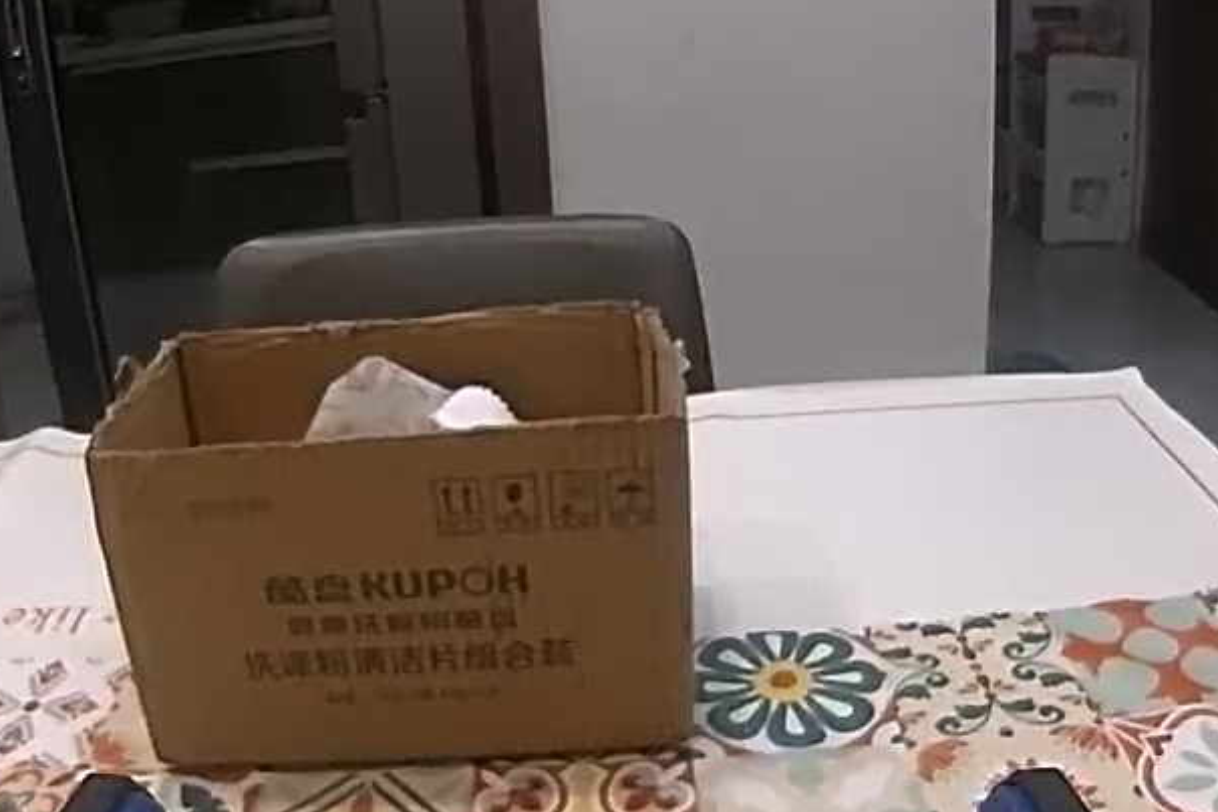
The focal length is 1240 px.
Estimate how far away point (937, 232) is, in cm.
160.3
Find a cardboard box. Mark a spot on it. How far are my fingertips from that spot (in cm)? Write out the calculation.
Where the fingertips would meet: at (579, 791), depth ≈ 12.9 cm
Cardboard box: at (488, 593), depth ≈ 47.3 cm
Forward = object depth − fingertip depth = 47.3 − 12.9 = 34.4 cm
Right of the fingertips ≈ -3.2 cm
Down from the fingertips ≈ 1.8 cm
Distance = √(forward² + right² + down²) = √(34.4² + (-3.2)² + 1.8²) = 34.6 cm
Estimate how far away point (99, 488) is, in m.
0.453
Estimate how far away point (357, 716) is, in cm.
49.7
